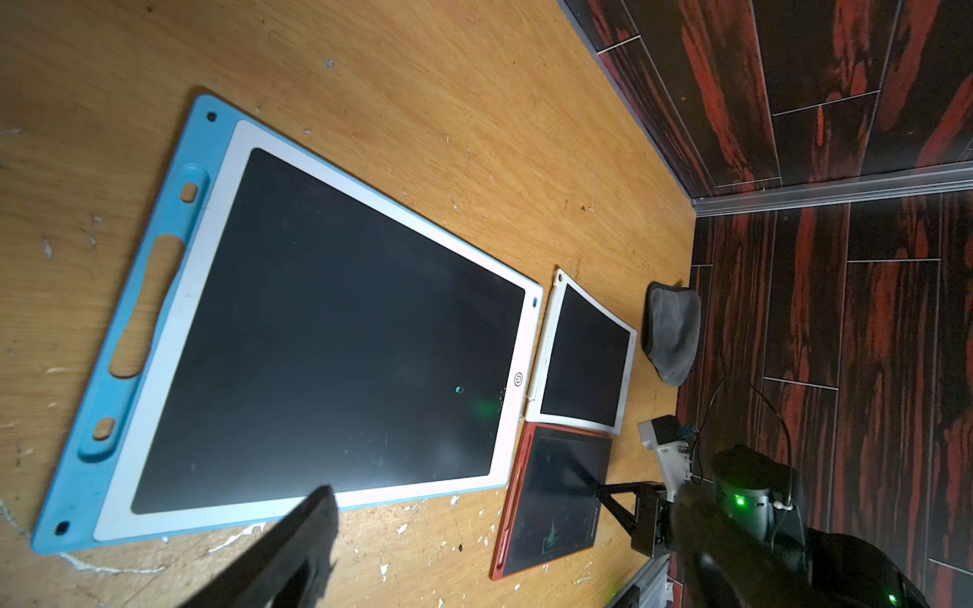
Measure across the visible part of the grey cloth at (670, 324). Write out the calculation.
Physical size ≈ 17.7 cm
Edges: (666, 383), (674, 287)
Apparent size = √((674 - 666)² + (383 - 287)²) = 96 px
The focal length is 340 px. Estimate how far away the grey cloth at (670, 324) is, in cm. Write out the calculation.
Depth = focal length × physical size / apparent size = 340 × 17.7 / 96 = 62.7 cm
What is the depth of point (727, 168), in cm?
68.2
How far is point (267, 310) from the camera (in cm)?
18.5
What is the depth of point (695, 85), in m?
0.484
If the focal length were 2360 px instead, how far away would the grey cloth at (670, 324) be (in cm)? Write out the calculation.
Depth = focal length × physical size / apparent size = 2360 × 17.7 / 96 = 435.1 cm
